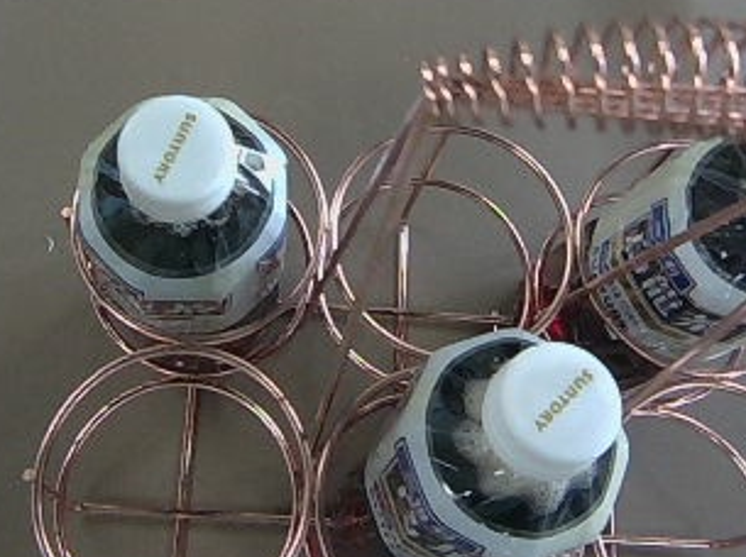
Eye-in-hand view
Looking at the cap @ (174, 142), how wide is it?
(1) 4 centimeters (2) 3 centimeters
2
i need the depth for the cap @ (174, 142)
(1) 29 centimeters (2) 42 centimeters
1
